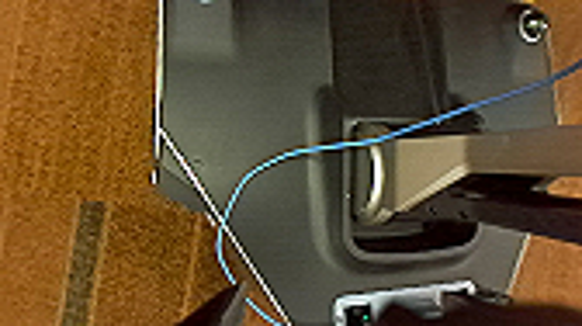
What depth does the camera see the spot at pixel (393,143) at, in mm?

323 millimetres

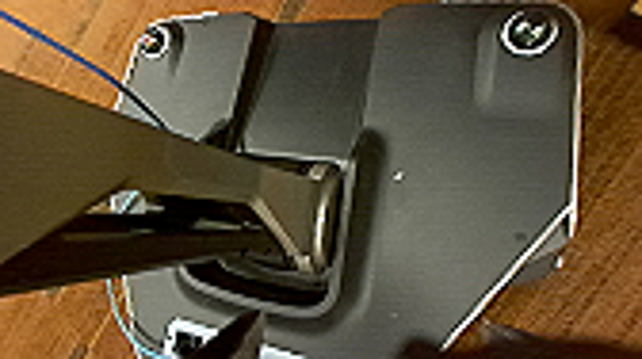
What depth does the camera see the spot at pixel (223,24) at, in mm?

518 millimetres

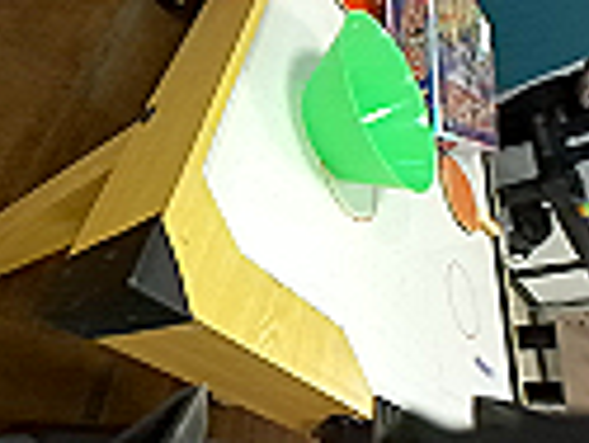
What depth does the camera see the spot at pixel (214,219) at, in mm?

298 millimetres

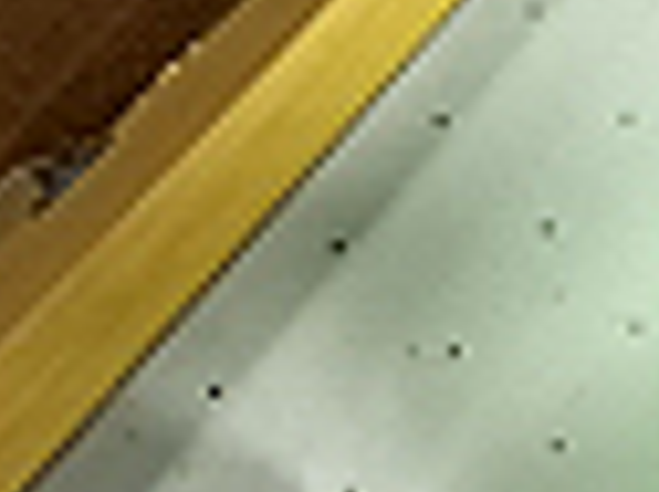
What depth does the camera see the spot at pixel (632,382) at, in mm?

158 millimetres

